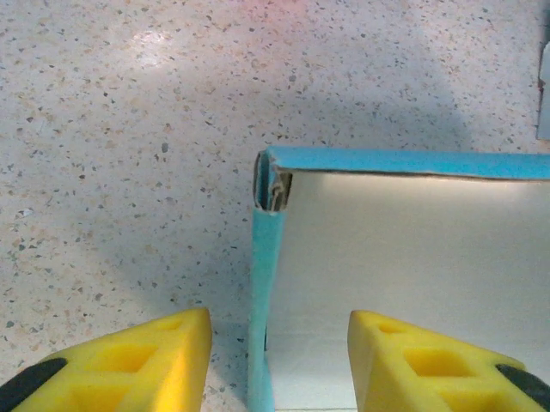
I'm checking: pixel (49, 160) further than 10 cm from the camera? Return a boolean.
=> True
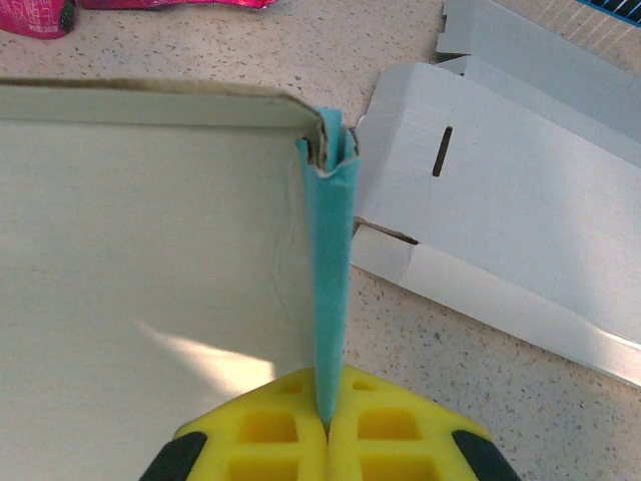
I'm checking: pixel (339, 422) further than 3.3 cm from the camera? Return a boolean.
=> True
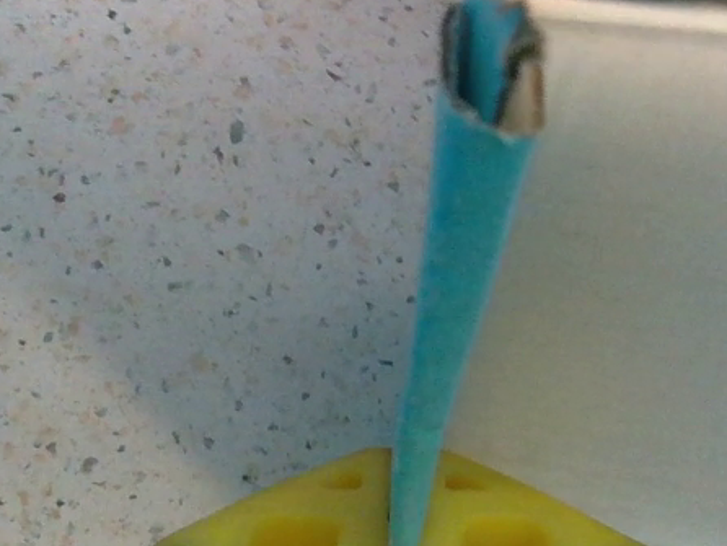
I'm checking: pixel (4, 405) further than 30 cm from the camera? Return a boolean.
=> False
